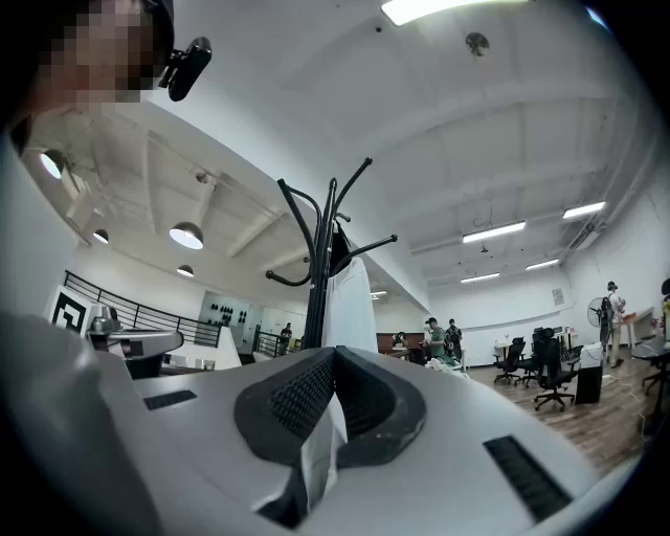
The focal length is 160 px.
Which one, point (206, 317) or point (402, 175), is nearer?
point (402, 175)

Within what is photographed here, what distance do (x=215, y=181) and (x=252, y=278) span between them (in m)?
4.557

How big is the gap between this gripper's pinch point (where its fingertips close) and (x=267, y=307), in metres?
6.774

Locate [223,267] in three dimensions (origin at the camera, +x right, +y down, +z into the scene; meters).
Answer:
(-4.150, -0.088, 5.112)

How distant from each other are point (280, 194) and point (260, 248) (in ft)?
14.402

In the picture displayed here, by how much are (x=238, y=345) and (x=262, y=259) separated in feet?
11.824

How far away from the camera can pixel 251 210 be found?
330.5cm

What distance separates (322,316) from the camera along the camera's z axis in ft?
1.088

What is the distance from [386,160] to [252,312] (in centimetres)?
662.8

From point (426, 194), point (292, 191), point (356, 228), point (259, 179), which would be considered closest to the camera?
point (292, 191)

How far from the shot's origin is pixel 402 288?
2.771 metres

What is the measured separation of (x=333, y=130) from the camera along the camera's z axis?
177.2cm

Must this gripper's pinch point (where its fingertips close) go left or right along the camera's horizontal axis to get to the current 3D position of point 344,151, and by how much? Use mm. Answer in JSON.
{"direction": "right", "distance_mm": 134}

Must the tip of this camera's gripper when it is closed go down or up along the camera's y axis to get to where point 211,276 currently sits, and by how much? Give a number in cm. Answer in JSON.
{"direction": "down", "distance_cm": 19.7}

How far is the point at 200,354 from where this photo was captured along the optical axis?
12.720ft

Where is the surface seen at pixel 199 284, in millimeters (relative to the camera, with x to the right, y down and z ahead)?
(-4828, 507, 4555)

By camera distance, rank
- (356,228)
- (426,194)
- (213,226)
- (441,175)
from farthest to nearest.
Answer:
(213,226) > (426,194) > (441,175) > (356,228)

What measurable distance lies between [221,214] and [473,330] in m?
8.233

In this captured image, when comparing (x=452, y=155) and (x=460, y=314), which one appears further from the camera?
(x=460, y=314)

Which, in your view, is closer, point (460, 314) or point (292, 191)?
point (292, 191)

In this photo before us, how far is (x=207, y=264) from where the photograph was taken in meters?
4.667

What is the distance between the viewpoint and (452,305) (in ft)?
15.273

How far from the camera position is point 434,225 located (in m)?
3.192

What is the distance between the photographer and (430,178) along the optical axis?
227.2 centimetres

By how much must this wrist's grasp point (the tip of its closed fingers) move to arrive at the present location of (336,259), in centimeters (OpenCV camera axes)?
(0.8, -8.4, 34.3)

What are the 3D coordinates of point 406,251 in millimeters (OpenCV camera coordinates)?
(1636, -420, 3484)

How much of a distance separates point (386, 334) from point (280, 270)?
15.615 ft
